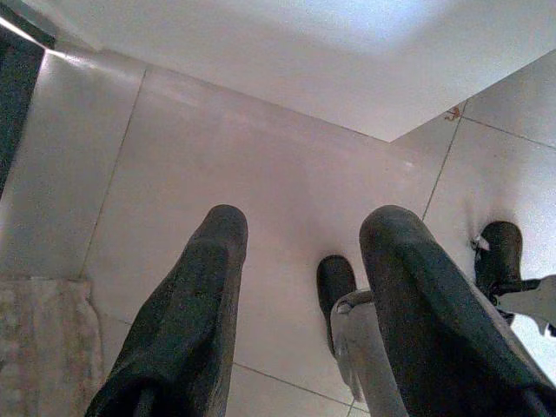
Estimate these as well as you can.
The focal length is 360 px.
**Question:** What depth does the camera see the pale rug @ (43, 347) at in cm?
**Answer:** 64.9 cm.

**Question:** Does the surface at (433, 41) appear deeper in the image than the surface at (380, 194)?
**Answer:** No.

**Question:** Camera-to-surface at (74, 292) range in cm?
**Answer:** 65.6 cm.

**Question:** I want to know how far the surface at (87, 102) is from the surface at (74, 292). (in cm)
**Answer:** 36.1 cm.

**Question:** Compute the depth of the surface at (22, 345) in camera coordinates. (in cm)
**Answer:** 65.0 cm.

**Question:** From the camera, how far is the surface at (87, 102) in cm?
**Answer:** 67.4 cm.

